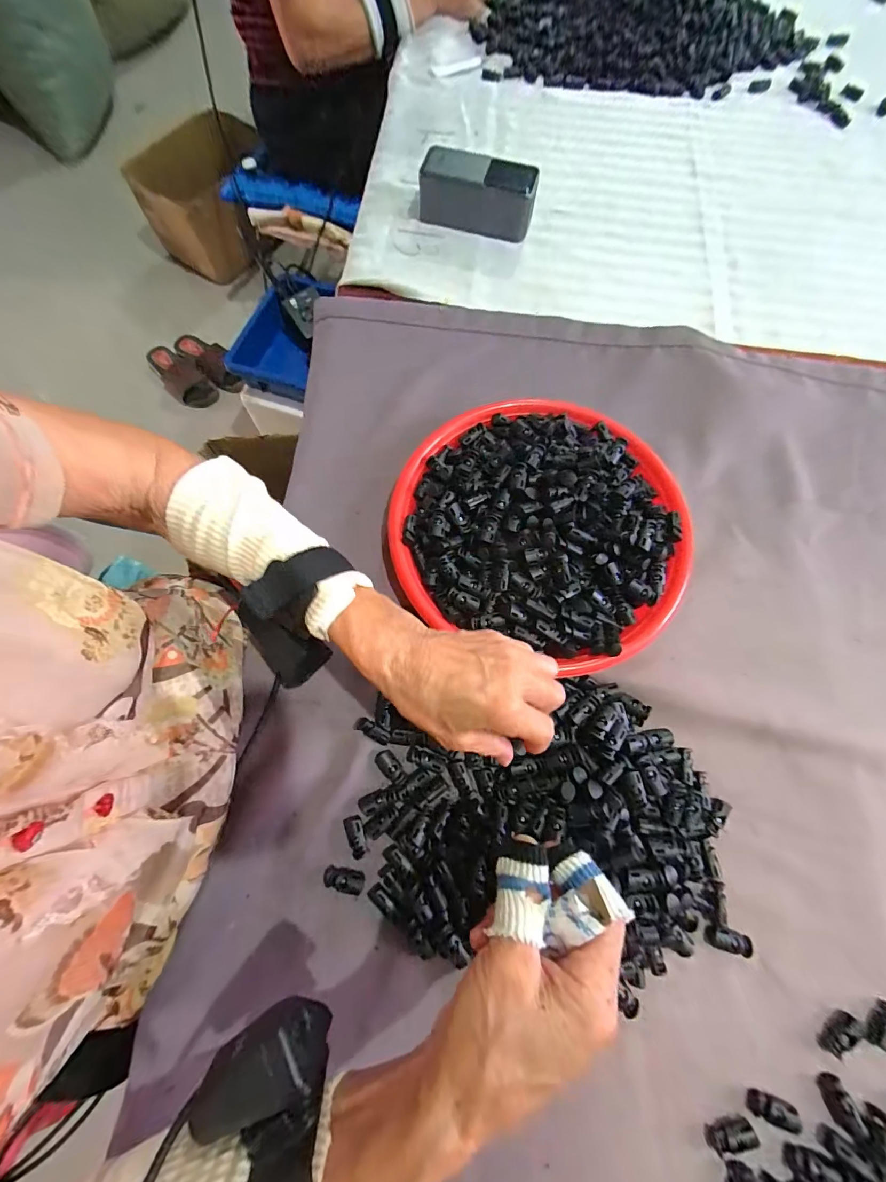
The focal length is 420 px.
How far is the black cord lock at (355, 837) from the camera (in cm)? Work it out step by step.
Opposite edges: (349, 816), (361, 859)
Actual span: about 3.3 cm
Apparent span = sqrt((361 - 349)^2 + (859 - 816)^2) = 45 px
Distance from the camera = focal length * actual span / apparent span = 420 * 3.3 / 45 = 30.8 cm
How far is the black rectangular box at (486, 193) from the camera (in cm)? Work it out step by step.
Opposite edges: (418, 180), (533, 207)
Actual span: about 13.7 cm
Apparent span = sqrt((533 - 418)^2 + (207 - 180)^2) = 118 px
Distance from the camera = focal length * actual span / apparent span = 420 * 13.7 / 118 = 48.8 cm
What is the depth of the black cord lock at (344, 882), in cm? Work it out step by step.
Opposite edges: (323, 874), (364, 885)
Actual span: about 3.1 cm
Apparent span = sqrt((364 - 323)^2 + (885 - 874)^2) = 42 px
Distance from the camera = focal length * actual span / apparent span = 420 * 3.1 / 42 = 31.0 cm
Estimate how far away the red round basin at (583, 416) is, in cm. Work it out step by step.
Opposite edges: (385, 541), (694, 543)
Actual span: about 27.5 cm
Apparent span = sqrt((694 - 385)^2 + (543 - 541)^2) = 309 px
Distance from the camera = focal length * actual span / apparent span = 420 * 27.5 / 309 = 37.4 cm
